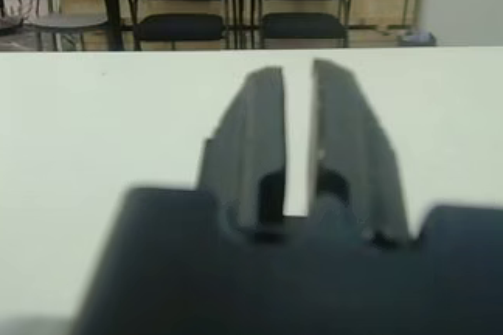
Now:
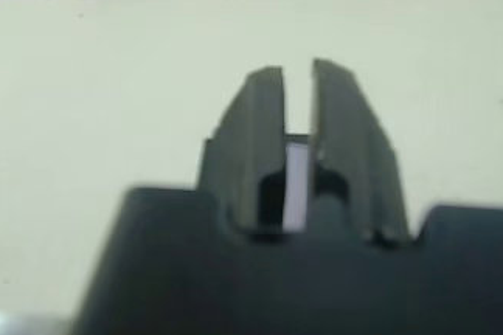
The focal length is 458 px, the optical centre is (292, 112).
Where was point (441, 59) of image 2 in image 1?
[464, 125]
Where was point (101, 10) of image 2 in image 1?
[122, 66]
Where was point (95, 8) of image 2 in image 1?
[116, 64]
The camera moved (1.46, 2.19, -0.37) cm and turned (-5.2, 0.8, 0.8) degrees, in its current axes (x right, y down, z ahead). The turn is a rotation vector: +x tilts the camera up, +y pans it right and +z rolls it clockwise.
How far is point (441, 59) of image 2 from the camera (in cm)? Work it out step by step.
Match in image 1: (464, 125)
Lens distortion: small
Corrected for the turn = (464, 125) rotated by (5.2, -0.8, -0.8) degrees = (457, 81)
Parallax in y = 81 - 59 = 22 px
Pixels from centre = 81 - 112 = -31 px
Depth = (focal length * move down - pixels from centre * move ahead) / parallax = (458 * 2.19 - (-31) * (-0.37)) / 22 = (1003.02 - 11.47) / 22 = 991.55 / 22 = 45.1 cm
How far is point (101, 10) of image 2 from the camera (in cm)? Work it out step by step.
Match in image 1: (122, 66)
Lens distortion: small
Corrected for the turn = (122, 66) rotated by (5.2, -0.8, -0.8) degrees = (111, 26)
Parallax in y = 26 - 10 = 16 px
Pixels from centre = 26 - 112 = -86 px
Depth = (focal length * move down - pixels from centre * move ahead) / parallax = (458 * 2.19 - (-86) * (-0.37)) / 16 = (1003.02 - 31.82) / 16 = 971.2 / 16 = 60.7 cm
